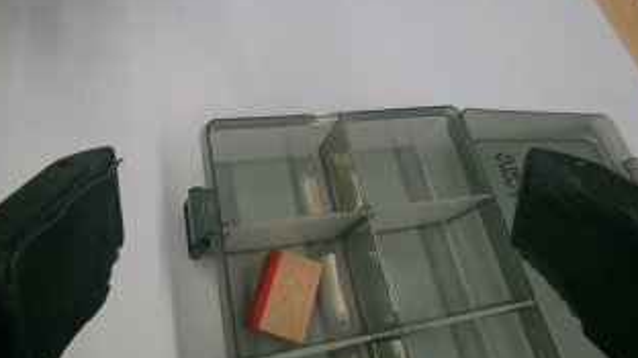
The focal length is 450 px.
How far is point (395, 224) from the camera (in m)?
0.222
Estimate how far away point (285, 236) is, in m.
0.198
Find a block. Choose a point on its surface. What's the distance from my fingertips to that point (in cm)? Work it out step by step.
Where the fingertips would meet: pixel (312, 162), depth ≈ 11.2 cm
Block: pixel (285, 295), depth ≈ 19.2 cm
Ahead = object depth - fingertip depth = 19.2 - 11.2 = 8.0 cm
Right of the fingertips ≈ -0.5 cm
Down from the fingertips ≈ 6.2 cm
Distance = √(ahead² + right² + down²) = √(8.0² + (-0.5)² + 6.2²) = 10.1 cm
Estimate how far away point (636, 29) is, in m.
0.393
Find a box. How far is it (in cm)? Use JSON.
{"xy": [301, 183], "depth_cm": 23.5}
